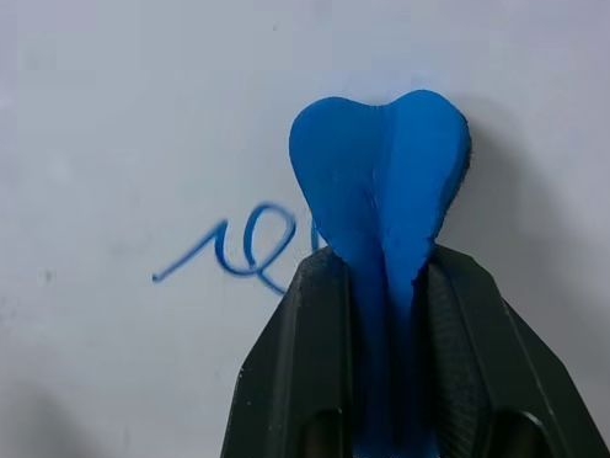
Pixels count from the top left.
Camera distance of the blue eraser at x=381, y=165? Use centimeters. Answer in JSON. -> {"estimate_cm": 9.0}
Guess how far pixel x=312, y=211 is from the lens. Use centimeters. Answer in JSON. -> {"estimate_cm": 9.1}
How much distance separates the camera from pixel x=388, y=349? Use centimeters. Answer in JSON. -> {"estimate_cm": 8.3}
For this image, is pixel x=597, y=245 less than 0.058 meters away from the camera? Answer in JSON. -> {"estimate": false}
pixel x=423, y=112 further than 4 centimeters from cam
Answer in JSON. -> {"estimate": true}
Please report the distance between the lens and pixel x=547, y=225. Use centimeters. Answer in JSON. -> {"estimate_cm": 11.0}
